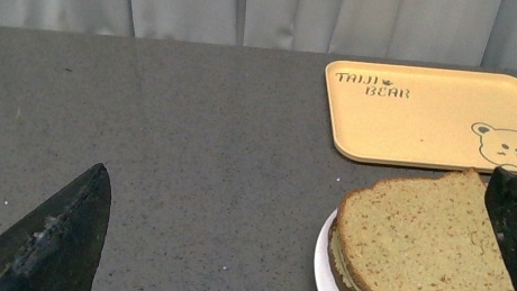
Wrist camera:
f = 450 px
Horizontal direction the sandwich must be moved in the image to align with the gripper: left.
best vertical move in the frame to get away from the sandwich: up
